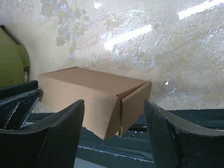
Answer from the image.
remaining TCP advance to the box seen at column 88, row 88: 3.2cm
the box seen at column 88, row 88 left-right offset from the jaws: left: 3.4cm
